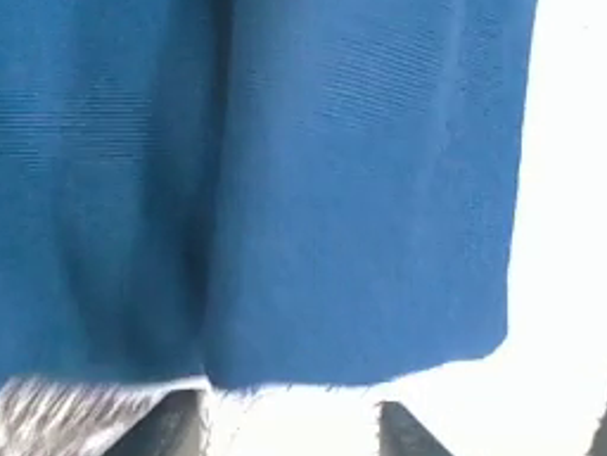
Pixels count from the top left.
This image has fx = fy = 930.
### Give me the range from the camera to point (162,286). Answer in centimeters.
~16.0 centimeters.

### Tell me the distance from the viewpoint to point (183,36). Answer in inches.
~6.0 inches.

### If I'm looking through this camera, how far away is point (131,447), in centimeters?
~11.6 centimeters.

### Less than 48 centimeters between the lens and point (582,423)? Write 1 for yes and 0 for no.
1

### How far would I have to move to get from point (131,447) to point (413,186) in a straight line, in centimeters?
~7.6 centimeters.

